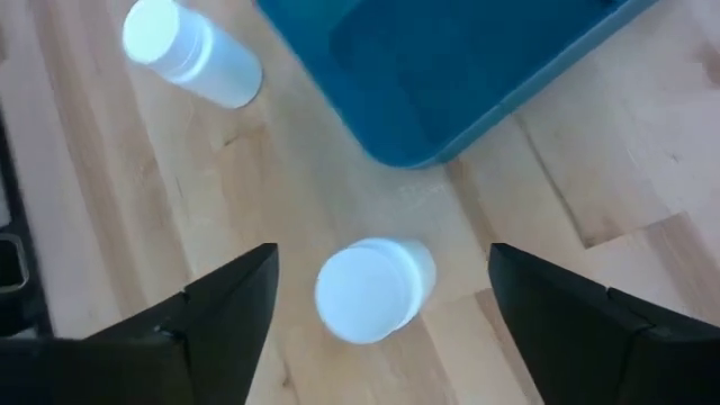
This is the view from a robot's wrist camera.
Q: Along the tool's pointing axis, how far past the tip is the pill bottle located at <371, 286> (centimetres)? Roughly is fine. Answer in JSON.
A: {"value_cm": 2}
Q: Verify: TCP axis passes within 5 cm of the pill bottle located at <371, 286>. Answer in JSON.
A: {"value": true}
